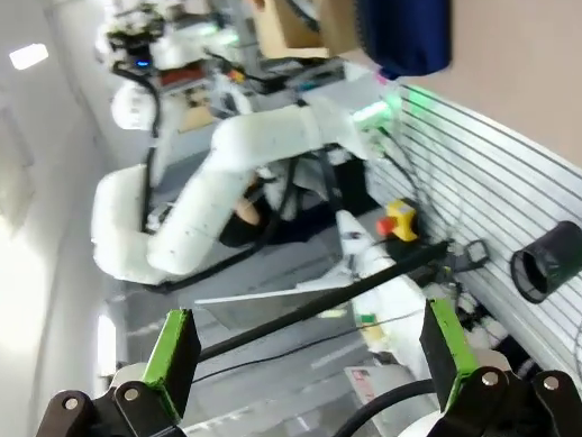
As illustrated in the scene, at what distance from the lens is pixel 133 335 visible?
368.3 cm

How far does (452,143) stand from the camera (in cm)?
71.3

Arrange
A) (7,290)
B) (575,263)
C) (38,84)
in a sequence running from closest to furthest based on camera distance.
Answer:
(575,263) → (7,290) → (38,84)

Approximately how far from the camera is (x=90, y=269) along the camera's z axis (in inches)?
138.64

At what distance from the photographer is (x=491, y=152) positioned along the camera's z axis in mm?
607

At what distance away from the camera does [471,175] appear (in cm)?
69.4

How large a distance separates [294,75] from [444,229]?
1.96 metres

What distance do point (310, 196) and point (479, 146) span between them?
2.66m

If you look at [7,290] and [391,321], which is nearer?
[391,321]

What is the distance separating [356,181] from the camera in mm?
2492

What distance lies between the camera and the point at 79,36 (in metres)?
4.98

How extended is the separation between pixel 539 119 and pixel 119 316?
413.2cm

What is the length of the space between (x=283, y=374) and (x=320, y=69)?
222.5cm

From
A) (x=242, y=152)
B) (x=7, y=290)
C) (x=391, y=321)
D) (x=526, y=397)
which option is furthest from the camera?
(x=7, y=290)

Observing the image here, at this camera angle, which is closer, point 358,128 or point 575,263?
point 575,263

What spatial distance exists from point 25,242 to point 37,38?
298.3 cm

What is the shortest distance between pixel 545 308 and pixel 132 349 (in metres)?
3.69

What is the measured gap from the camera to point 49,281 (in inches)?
105.94

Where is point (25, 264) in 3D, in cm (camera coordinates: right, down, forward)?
(-184.9, 33.1, 241.8)

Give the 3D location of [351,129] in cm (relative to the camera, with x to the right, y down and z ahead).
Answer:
(13.3, -19.5, 87.9)

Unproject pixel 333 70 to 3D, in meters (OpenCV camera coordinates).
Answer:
(0.286, -0.998, 2.621)

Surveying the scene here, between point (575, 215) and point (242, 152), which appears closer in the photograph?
point (575, 215)

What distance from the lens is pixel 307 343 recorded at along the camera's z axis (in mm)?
3149
